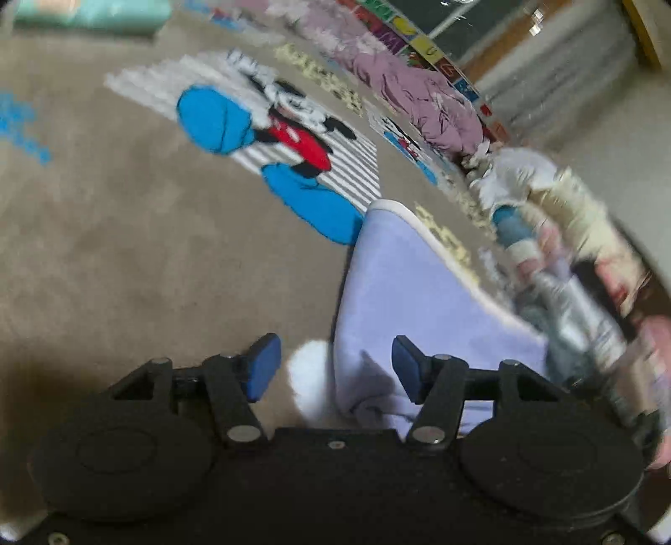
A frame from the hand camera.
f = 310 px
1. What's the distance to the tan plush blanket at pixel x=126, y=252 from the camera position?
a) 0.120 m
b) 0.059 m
a
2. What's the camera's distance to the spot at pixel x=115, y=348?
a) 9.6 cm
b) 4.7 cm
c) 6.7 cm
a
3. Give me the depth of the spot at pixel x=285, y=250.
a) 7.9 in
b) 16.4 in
a
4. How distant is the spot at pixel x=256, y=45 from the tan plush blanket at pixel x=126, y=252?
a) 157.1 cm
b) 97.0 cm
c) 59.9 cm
c
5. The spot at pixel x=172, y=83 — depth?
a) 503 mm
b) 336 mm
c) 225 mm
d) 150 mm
c
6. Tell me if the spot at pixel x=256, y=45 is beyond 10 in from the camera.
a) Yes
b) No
a
